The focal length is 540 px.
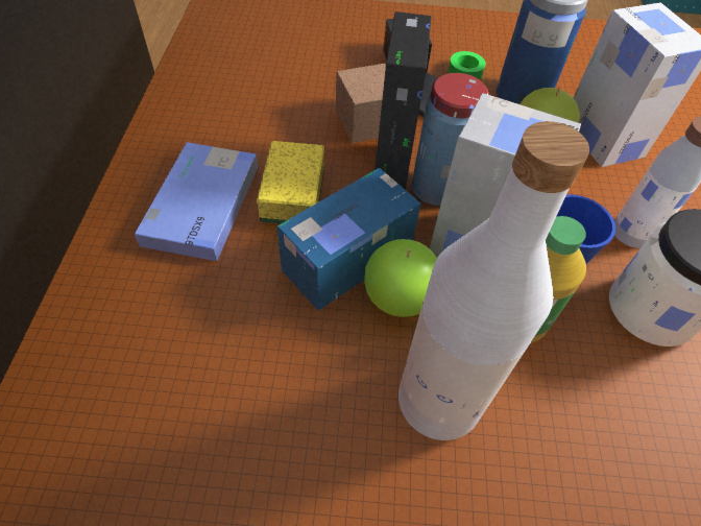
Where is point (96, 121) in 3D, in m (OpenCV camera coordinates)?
(-0.399, -0.222, 0.847)

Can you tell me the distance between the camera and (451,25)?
85.3 centimetres

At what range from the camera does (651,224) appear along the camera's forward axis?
0.567 metres

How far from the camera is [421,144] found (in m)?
0.571

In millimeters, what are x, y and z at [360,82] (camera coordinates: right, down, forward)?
(12, -220, 656)

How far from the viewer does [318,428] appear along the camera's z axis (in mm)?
466

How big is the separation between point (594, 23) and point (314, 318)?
71.2 cm

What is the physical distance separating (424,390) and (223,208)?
30.1cm

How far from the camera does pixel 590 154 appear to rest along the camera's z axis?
27.04 inches

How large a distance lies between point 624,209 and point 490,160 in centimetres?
23.2

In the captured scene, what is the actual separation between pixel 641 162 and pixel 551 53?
0.181 m

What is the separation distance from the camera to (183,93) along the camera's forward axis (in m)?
0.726

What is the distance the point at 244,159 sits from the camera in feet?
2.050

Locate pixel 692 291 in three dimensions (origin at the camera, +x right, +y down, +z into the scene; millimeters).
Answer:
(289, 24, 452)

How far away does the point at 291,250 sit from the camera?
1.657 feet

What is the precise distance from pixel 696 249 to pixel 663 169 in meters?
0.106

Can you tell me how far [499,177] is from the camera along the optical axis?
1.511ft

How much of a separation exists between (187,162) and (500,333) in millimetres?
440
